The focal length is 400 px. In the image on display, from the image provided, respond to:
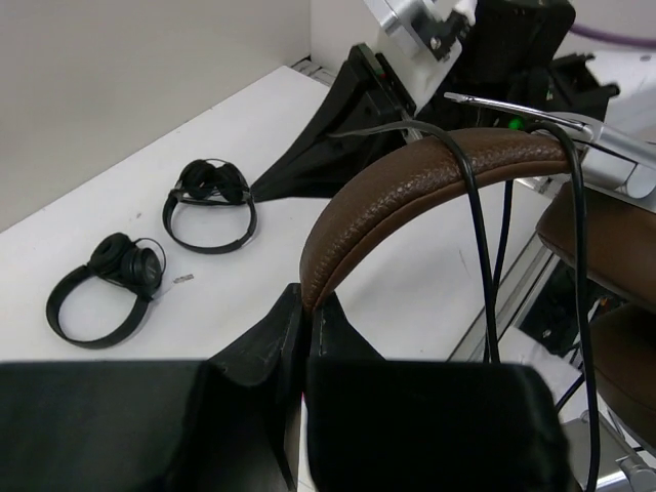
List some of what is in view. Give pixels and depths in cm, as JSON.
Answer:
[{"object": "headband", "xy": [410, 174], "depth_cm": 9.9}]

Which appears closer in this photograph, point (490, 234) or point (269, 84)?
point (490, 234)

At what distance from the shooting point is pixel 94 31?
0.616 meters

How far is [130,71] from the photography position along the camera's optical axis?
69.6cm

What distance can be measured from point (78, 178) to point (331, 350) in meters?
0.807

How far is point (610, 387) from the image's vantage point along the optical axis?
14.6cm

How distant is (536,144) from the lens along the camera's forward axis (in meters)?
0.098

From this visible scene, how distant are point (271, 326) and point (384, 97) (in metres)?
0.189

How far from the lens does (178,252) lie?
0.660 meters

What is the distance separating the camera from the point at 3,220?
0.670m

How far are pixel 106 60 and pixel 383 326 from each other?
618 mm

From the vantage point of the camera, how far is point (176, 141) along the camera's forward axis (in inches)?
32.20

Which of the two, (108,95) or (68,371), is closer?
(68,371)

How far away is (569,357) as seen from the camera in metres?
0.556

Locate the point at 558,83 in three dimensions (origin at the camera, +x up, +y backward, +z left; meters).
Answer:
(0.129, -0.308, -0.178)

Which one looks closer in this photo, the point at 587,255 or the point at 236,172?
the point at 587,255

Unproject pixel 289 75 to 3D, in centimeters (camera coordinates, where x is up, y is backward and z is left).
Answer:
(42.0, -96.7, 9.3)

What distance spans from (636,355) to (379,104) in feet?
0.589
